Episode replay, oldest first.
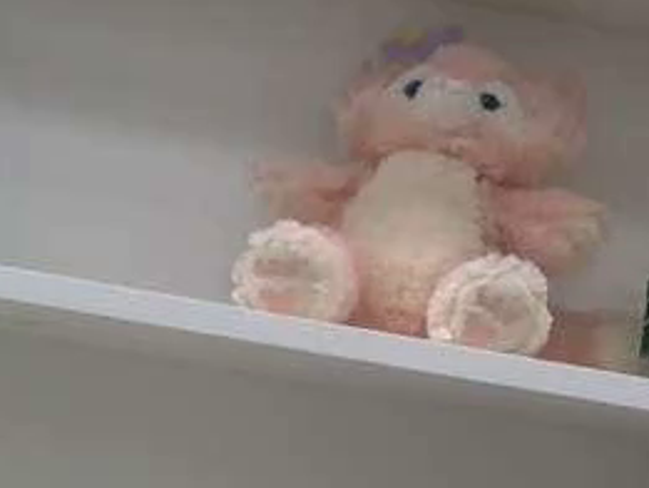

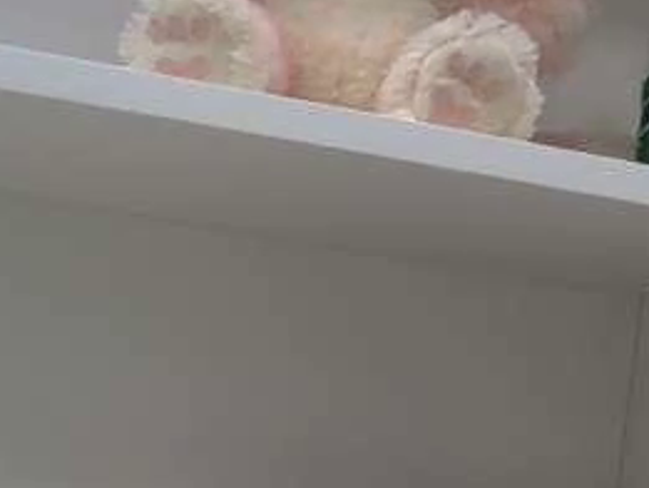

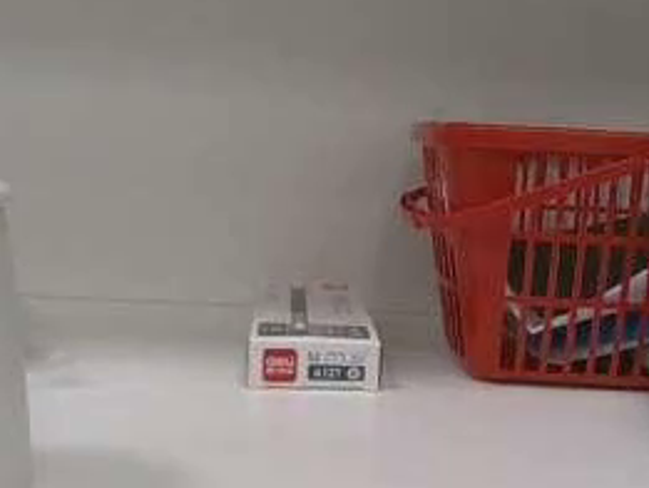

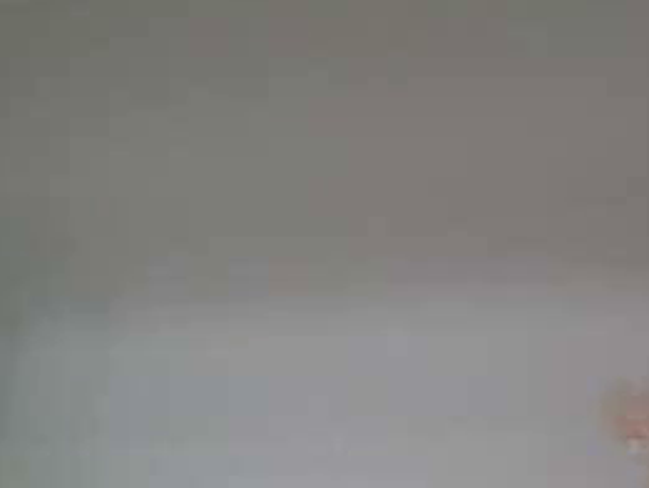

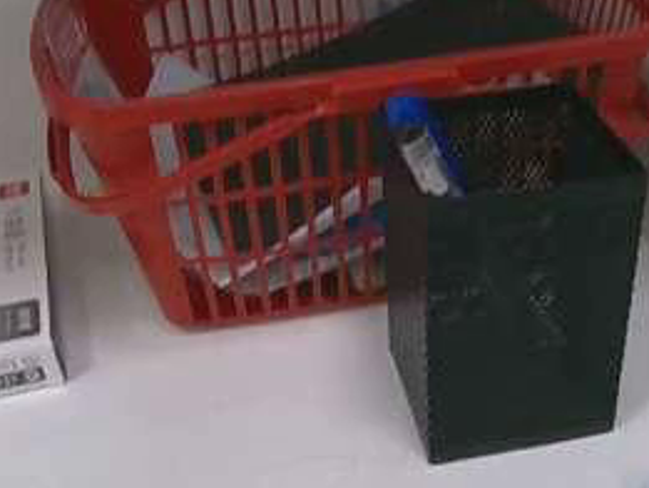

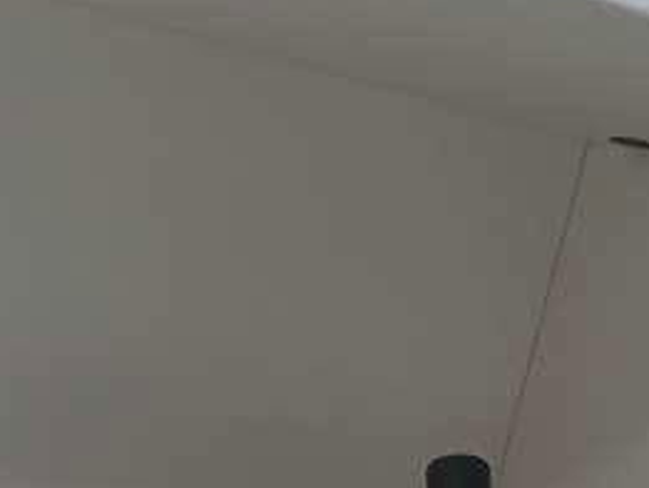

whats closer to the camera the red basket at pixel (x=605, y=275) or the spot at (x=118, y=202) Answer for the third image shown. the red basket at pixel (x=605, y=275)
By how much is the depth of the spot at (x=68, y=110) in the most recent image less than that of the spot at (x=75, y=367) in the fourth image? 5.4 inches
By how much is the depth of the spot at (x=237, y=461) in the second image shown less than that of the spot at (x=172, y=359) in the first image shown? 5.3 inches
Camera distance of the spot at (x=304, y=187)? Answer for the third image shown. 23.1 inches
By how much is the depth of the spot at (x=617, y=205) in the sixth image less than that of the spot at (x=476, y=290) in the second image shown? 10.8 inches
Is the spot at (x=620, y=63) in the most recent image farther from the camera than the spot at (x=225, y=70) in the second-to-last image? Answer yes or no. no
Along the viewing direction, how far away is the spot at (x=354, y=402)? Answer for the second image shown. 24.2 inches
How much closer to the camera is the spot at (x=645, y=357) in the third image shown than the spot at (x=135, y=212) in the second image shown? 7.2 inches
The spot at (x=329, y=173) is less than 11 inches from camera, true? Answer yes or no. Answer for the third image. no
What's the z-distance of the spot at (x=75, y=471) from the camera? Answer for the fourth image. 19.7 inches
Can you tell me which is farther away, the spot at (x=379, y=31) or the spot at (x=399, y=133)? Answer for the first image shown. the spot at (x=379, y=31)
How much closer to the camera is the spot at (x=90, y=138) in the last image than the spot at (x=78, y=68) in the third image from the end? 5.4 inches
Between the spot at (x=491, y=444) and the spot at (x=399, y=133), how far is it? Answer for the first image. 9.9 inches
